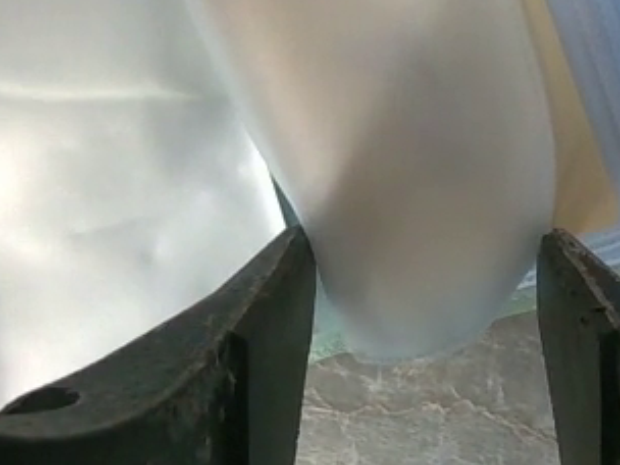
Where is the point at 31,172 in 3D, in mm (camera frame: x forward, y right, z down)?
(153, -50, -11)

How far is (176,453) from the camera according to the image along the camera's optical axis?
7.4 centimetres

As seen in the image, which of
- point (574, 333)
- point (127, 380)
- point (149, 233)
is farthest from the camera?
point (149, 233)

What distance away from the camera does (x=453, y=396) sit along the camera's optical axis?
0.172 meters

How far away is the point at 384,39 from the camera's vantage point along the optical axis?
130mm

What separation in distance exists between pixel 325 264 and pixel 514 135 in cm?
4.1

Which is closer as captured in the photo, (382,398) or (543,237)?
(543,237)

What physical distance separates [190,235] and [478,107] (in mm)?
59

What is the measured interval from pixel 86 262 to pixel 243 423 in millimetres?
73

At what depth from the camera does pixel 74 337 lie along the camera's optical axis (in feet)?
0.542

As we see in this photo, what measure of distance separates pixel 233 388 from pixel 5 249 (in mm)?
84

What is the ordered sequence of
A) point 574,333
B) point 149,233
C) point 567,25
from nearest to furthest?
1. point 574,333
2. point 567,25
3. point 149,233

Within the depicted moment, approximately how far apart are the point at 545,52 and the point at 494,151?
19mm

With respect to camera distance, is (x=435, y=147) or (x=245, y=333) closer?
(x=245, y=333)

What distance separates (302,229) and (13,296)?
59 millimetres

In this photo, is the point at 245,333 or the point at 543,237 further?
the point at 543,237

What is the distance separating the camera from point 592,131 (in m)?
0.140

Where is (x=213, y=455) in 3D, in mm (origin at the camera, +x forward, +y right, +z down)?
(85, -9, 22)

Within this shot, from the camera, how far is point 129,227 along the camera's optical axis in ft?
0.512

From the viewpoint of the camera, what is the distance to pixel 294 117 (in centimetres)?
13.7

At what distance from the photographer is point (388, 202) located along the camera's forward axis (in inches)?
5.50

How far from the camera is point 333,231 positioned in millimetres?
143

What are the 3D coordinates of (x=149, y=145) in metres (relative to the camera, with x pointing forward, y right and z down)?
(0.150, -0.029, -0.016)
